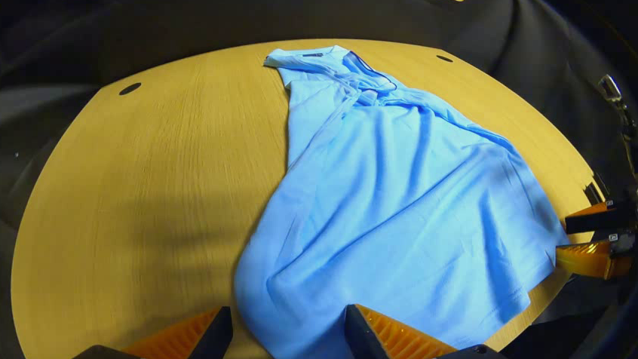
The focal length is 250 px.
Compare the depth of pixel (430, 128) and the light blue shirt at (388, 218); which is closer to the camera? The light blue shirt at (388, 218)
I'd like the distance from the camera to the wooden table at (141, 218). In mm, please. 168 mm
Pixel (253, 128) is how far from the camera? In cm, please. 25.3 cm
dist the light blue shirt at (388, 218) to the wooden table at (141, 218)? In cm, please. 21.0 cm
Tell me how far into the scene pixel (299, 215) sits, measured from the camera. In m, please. 0.171 m
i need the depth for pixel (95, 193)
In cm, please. 18.5 cm
